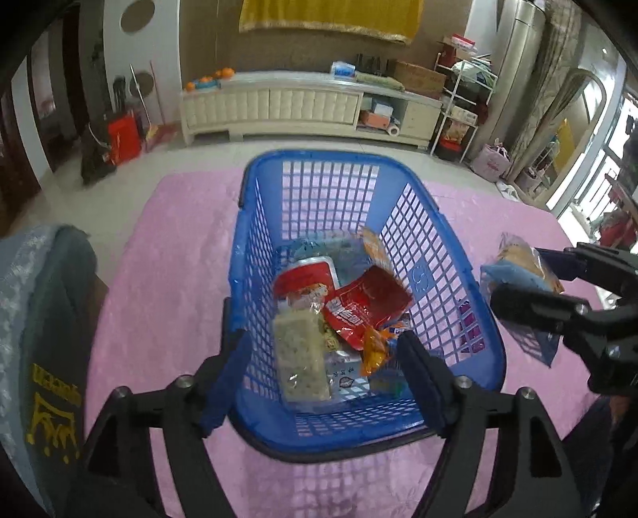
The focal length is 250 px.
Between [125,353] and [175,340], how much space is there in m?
0.073

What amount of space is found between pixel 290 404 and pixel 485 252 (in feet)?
1.307

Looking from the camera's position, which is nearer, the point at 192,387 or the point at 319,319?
the point at 192,387

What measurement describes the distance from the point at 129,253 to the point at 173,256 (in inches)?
3.36

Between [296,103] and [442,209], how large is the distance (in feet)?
3.926

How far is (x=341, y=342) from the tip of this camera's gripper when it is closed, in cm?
8.5

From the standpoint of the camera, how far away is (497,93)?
3.439 feet

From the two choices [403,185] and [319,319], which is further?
[403,185]

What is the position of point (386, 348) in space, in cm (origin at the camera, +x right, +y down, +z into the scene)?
(5.4, 6.9, 19.7)

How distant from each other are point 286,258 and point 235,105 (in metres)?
1.319

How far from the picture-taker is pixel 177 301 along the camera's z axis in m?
0.256

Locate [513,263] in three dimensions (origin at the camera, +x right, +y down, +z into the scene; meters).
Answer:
(0.108, -0.002, 0.108)

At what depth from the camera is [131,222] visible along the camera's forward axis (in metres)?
0.860

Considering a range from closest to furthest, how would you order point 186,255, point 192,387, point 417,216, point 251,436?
point 192,387, point 251,436, point 417,216, point 186,255

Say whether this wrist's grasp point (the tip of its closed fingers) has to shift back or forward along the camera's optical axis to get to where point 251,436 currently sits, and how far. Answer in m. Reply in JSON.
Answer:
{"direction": "back", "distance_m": 0.044}

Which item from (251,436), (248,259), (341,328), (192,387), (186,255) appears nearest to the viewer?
(192,387)

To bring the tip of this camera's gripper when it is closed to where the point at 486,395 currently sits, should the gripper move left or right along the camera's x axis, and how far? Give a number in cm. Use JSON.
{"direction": "right", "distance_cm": 5.6}

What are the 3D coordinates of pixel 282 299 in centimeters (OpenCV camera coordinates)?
(-4.0, 3.2, 23.9)

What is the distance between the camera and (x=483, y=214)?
0.444 meters

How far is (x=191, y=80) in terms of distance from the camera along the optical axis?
45.17 inches

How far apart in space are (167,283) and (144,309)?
0.047 meters

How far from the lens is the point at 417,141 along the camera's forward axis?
1.475 meters

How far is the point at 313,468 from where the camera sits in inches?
6.78

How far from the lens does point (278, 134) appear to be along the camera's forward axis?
138.7 cm

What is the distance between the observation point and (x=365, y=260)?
26.3cm

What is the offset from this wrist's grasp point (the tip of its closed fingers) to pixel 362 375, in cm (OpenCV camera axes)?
(3.4, 5.9, 6.5)

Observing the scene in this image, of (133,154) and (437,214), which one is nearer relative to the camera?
(437,214)
